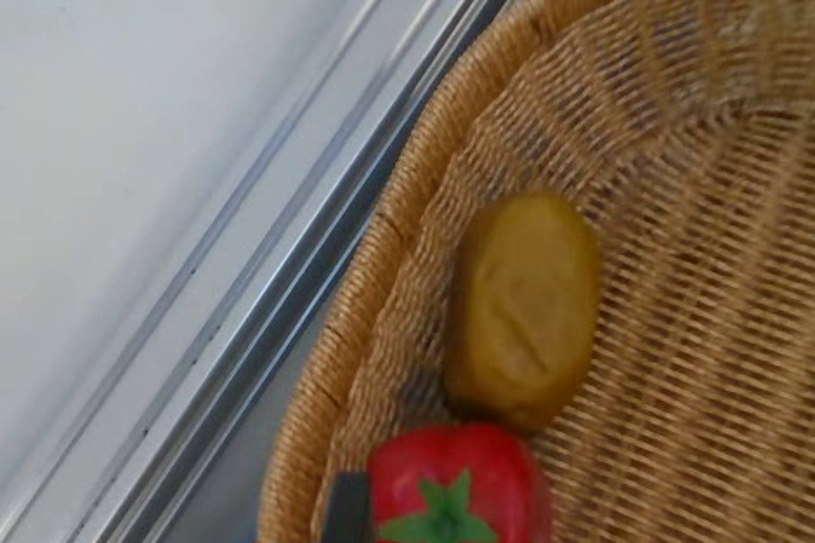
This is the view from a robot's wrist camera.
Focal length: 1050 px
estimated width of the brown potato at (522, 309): 5.4 centimetres
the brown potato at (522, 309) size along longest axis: 9.0 centimetres
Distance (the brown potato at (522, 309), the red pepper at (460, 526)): 8.0 centimetres
